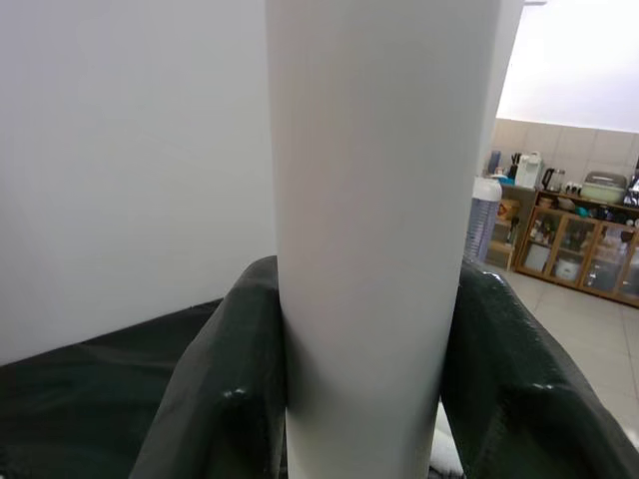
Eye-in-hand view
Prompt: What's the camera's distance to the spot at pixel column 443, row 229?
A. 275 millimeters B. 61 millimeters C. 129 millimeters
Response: B.

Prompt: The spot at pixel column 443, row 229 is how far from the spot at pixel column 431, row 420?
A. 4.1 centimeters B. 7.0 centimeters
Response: A.

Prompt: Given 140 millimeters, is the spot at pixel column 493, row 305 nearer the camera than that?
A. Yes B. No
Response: A.

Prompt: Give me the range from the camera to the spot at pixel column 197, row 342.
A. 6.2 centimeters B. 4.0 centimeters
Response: A.

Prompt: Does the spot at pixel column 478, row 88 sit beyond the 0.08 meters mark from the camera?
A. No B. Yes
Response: A.

